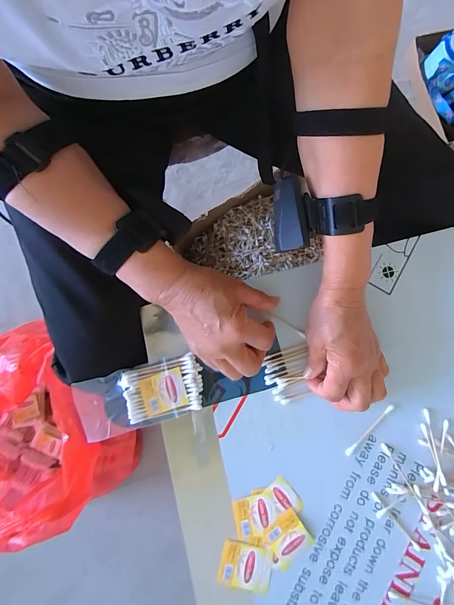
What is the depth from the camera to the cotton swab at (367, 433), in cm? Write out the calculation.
Edge pixels: (394, 406), (347, 456)
Physical span across the line of sight ≈ 7.7 cm
Span in pixels = √((394 - 347)² + (456 - 406)²) = 69 px
Focal length ≈ 320 px
Distance = focal length × physical span / span in pixels = 320 × 7.7 / 69 = 35.7 cm
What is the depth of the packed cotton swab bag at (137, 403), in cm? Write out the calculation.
Edge pixels: (78, 415), (202, 379)
Physical span across the line of sight ≈ 13.6 cm
Span in pixels = √((202 - 78)² + (415 - 379)²) = 129 px
Distance = focal length × physical span / span in pixels = 320 × 13.6 / 129 = 33.7 cm
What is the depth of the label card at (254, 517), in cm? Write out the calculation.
Edge pixels: (234, 521), (275, 507)
Physical span across the line of sight ≈ 4.5 cm
Span in pixels = √((275 - 234)² + (521 - 507)²) = 43 px
Distance = focal length × physical span / span in pixels = 320 × 4.5 / 43 = 33.5 cm
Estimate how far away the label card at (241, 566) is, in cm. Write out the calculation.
Edge pixels: (220, 560), (271, 573)
Physical span across the line of sight ≈ 5.4 cm
Span in pixels = √((271 - 220)² + (573 - 560)²) = 53 px
Distance = focal length × physical span / span in pixels = 320 × 5.4 / 53 = 32.6 cm
